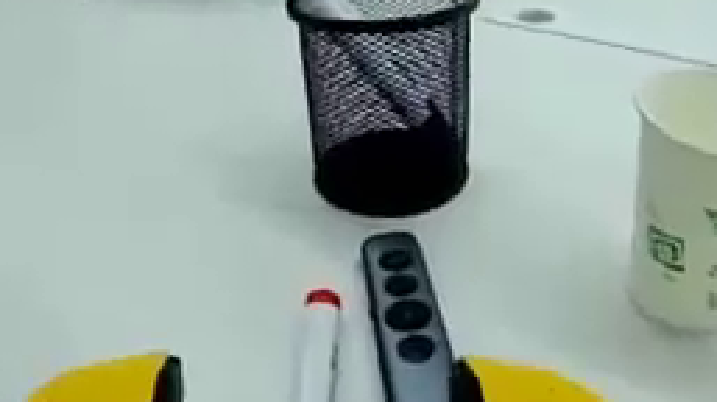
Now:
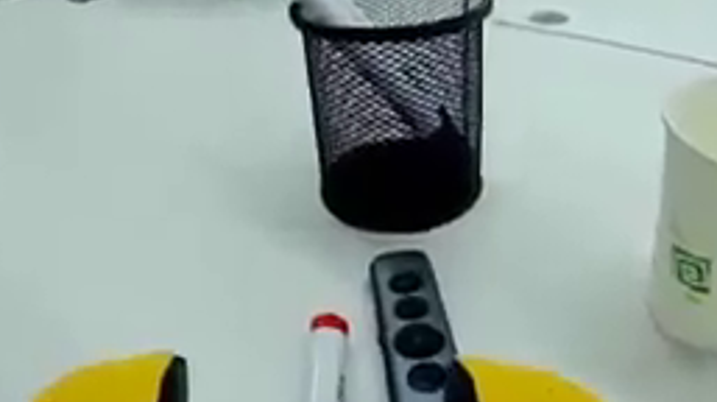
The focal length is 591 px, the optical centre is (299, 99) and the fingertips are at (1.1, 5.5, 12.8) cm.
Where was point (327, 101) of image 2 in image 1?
[321, 91]
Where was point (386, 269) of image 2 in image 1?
[376, 249]
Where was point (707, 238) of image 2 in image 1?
[680, 218]
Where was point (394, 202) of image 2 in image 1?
[385, 188]
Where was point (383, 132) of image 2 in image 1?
[375, 120]
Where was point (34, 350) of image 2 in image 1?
[30, 341]
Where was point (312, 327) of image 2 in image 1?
[306, 303]
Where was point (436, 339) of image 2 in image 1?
[425, 313]
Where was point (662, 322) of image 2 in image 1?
[641, 303]
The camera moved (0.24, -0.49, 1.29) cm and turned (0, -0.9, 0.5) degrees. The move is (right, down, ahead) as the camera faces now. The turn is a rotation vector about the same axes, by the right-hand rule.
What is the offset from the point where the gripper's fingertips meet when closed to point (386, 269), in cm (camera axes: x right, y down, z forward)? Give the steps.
Match in image 1: (376, 249)
Lens distortion: too large to triangulate
Estimated depth ≈ 21.9 cm
Right of the camera ≈ 3.3 cm
Down from the camera ≈ 6.5 cm
From the fingertips = (right, down, depth) - fingertips = (3.3, 6.5, 21.9) - (1.1, 5.5, 12.8) = (2.2, 1.0, 9.1) cm
If I closed now, would that point be between the fingertips? no
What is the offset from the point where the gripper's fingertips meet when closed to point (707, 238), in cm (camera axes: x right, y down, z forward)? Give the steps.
Match in image 1: (680, 218)
Lens distortion: too large to triangulate
Estimated depth ≈ 14.5 cm
Right of the camera ≈ 12.4 cm
Down from the camera ≈ 4.2 cm
From the fingertips = (right, down, depth) - fingertips = (12.4, 4.2, 14.5) - (1.1, 5.5, 12.8) = (11.3, -1.3, 1.7) cm
If I closed now, would that point be between the fingertips? no
